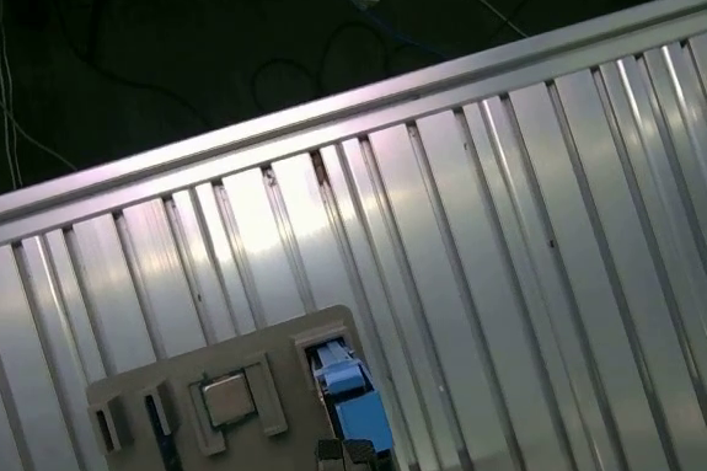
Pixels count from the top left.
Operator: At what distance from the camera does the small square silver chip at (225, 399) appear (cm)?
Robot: Approx. 35.6 cm
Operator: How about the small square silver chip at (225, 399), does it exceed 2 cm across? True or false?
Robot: True
